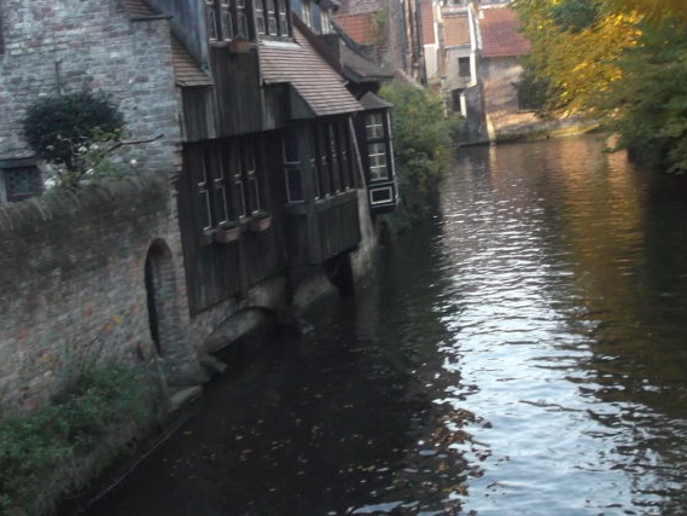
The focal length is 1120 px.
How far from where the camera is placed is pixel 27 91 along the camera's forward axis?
16.6m

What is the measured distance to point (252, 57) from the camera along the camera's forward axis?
60.1 feet

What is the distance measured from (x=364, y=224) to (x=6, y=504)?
1564cm

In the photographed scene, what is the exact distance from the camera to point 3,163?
16.9m

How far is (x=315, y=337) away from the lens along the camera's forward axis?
63.9 ft

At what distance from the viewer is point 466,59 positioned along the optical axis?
6708cm

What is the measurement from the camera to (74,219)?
13.4 meters

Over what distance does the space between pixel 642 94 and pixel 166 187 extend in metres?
20.7

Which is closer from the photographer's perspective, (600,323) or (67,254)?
(67,254)

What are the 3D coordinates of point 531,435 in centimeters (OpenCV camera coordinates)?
(223, 210, 1324)

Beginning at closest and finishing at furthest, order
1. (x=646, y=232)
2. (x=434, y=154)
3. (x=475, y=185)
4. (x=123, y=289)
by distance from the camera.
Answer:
1. (x=123, y=289)
2. (x=646, y=232)
3. (x=434, y=154)
4. (x=475, y=185)

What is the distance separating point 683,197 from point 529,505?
23.3 meters

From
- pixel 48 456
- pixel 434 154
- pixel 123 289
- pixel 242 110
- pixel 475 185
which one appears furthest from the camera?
pixel 475 185

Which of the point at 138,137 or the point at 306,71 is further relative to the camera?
the point at 306,71

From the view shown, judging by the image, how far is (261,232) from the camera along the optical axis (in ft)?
63.0

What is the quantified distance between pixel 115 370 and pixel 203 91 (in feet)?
15.5

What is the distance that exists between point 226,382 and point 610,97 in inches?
880

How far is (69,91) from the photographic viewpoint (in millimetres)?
16354

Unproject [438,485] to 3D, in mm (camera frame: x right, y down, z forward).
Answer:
(1023, 2414, 12020)

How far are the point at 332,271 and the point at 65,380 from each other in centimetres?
1051

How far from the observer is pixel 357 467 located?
42.0ft

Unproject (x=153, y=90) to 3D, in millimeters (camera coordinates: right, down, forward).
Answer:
(-2649, -2360, 15851)
